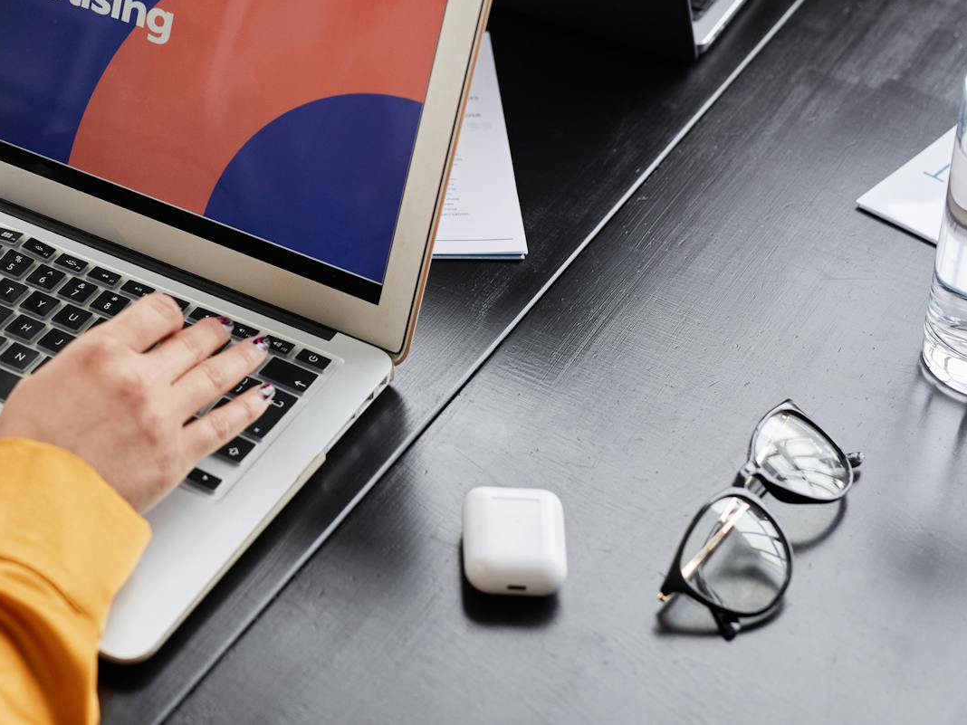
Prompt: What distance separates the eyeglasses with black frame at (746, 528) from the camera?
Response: 92.2 cm

